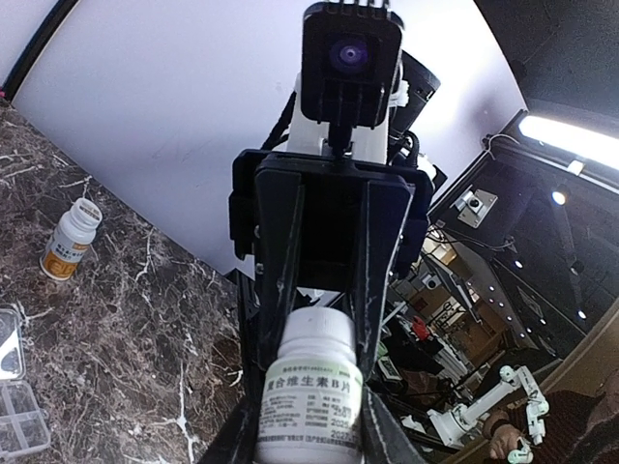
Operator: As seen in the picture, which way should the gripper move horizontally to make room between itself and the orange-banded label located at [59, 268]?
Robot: right
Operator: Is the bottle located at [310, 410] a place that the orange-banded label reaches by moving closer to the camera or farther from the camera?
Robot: closer
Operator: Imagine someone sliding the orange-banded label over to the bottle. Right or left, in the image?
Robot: right
